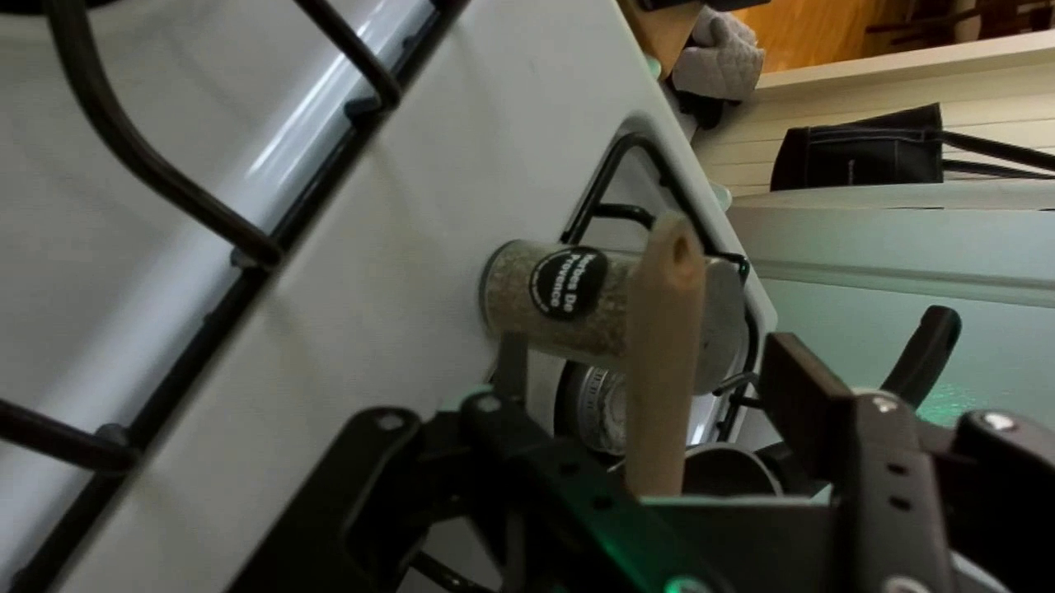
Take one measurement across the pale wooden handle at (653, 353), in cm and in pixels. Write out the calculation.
Physical size ≈ 1.9 cm
Edges: (626, 352), (698, 357)
Apparent size = √((698 − 626)² + (357 − 352)²) = 72 px
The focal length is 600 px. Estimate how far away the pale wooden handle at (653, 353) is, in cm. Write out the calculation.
Depth = focal length × physical size ÷ apparent size = 600 × 1.9 ÷ 72 = 15.8 cm
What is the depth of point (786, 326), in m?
0.557
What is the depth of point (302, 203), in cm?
18.3
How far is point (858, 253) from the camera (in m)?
0.545
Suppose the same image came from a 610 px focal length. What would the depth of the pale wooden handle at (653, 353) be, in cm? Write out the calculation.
Depth = focal length × physical size ÷ apparent size = 610 × 1.9 ÷ 72 = 16.1 cm
